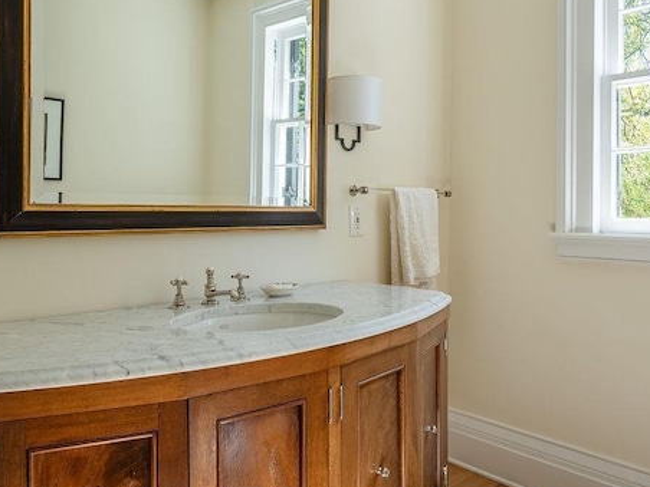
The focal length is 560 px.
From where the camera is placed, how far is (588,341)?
216 centimetres

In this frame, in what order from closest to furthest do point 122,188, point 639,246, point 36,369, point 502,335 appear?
point 36,369 → point 122,188 → point 639,246 → point 502,335

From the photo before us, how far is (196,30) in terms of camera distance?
1.70m

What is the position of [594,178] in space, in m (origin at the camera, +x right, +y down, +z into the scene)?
(1.05, -0.25, 2.12)

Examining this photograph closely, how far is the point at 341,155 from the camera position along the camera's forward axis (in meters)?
2.12

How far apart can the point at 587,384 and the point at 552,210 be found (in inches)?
27.7

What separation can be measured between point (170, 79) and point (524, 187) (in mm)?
1493

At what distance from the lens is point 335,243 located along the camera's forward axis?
6.97 ft

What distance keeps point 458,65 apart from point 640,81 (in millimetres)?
811

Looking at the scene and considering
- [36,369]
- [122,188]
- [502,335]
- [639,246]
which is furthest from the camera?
[502,335]

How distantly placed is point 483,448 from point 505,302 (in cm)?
68

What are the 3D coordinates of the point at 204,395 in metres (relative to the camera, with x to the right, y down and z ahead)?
(-0.23, 0.29, 1.10)

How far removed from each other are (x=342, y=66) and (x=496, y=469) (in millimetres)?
1848

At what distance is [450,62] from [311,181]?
1085mm

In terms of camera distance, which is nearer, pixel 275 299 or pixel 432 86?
pixel 275 299

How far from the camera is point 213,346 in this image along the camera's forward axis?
3.70 ft

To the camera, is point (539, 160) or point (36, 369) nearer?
point (36, 369)

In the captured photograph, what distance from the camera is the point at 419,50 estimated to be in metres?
2.44

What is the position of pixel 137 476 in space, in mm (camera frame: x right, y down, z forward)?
(-348, 433, 1062)

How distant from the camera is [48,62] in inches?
55.6

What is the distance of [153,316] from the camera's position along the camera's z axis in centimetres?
145

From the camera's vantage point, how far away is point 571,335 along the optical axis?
7.25 feet

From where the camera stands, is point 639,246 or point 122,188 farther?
point 639,246
